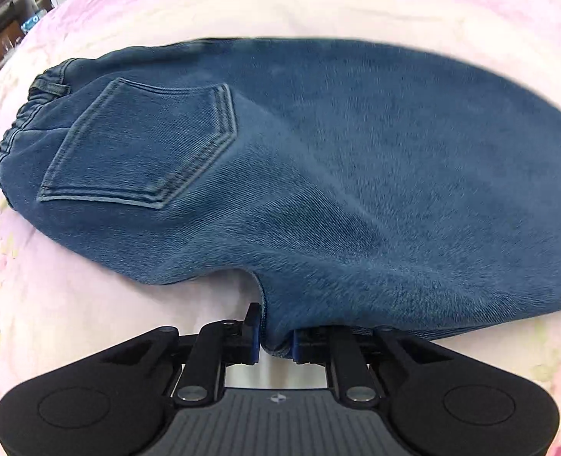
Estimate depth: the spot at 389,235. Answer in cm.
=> roughly 14.3 cm
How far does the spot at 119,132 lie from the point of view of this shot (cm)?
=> roughly 17.2 cm
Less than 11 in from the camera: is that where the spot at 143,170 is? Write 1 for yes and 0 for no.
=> 1
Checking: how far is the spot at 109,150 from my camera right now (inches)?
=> roughly 6.6 in
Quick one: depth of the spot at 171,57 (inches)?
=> roughly 7.9 in
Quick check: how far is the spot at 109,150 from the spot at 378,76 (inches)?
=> roughly 7.8 in
